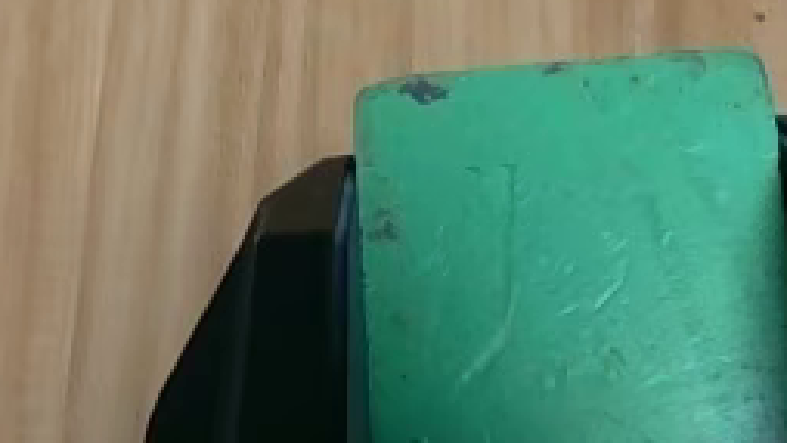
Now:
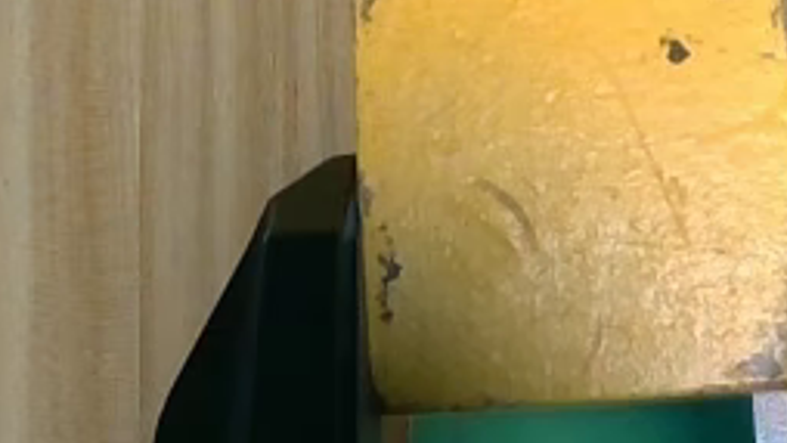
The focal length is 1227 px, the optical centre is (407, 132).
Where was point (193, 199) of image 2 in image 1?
[152, 172]
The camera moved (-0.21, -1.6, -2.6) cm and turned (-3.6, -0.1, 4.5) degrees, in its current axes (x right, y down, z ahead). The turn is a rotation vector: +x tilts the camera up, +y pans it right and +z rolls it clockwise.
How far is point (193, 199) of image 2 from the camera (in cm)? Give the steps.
Match in image 1: (152, 172)
Lens distortion: small
Without the rotation = (152, 172) rotated by (3.6, 0.1, -4.5) degrees = (155, 115)
Shift in y = 115 - 199 = -84 px
Pixels from centre = 115 - 132 = -17 px
Depth = (focal length × move down - pixels from centre × move ahead) / shift = (1227 × (-1.6) - (-17) × (-2.6)) / (-84) = (-1963.2 - 44.2) / (-84) = -2007.4 / (-84) = 23.9 cm
